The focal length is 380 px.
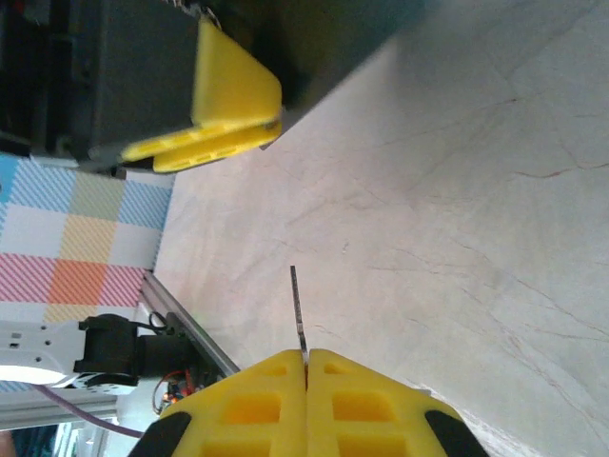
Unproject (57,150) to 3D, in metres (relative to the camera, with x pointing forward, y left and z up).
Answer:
(0.131, 0.086, 0.028)

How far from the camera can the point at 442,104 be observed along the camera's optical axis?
0.856ft

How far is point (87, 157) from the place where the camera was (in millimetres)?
131

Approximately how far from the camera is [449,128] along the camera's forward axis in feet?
0.83

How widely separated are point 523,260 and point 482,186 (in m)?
0.05

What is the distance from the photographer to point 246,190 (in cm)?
47.6

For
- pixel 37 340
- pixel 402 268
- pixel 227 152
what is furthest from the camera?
pixel 37 340

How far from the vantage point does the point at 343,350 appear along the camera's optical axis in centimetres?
29.5

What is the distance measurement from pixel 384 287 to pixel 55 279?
26.66 inches

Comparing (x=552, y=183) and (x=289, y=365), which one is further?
(x=552, y=183)

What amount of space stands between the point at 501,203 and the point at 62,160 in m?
0.22

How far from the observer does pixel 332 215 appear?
0.33m

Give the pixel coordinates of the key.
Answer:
(297,308)

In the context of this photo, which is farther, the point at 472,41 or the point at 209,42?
the point at 472,41

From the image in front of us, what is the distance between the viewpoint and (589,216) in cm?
18.1

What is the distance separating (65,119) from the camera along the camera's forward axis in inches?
5.14

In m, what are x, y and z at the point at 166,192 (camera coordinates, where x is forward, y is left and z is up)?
(0.787, 0.280, 0.078)

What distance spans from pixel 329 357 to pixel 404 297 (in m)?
0.19
